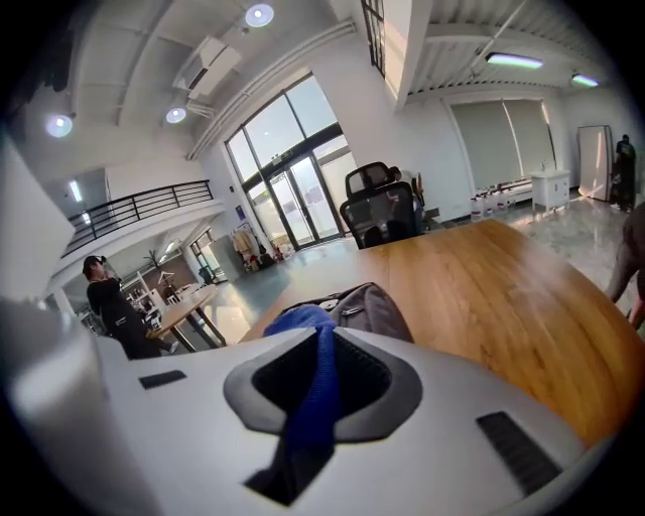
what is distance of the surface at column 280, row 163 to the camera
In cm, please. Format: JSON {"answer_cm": 388.0}
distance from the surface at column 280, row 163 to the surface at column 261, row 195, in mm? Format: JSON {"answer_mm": 1225}
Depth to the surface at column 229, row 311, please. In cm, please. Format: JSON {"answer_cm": 264.9}
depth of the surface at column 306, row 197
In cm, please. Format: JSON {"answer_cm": 412.8}
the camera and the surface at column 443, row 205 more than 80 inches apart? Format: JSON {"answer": true}
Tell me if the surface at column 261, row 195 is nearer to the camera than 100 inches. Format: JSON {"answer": false}
